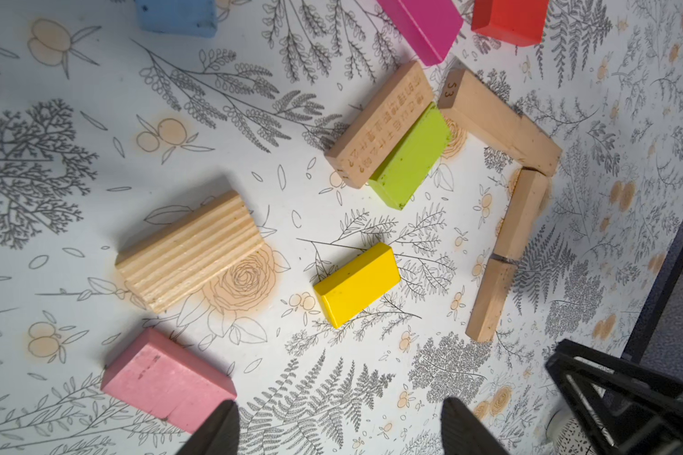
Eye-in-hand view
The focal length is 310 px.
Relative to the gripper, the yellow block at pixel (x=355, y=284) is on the right.
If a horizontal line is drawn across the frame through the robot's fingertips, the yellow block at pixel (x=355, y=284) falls above it.
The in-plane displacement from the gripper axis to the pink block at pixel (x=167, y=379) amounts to 8.4 centimeters left and 3.9 centimeters down.
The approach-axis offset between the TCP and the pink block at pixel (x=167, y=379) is 4.4 centimeters.
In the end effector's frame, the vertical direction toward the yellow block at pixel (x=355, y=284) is down.
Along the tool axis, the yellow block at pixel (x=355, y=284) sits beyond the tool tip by 10.2 centimeters.
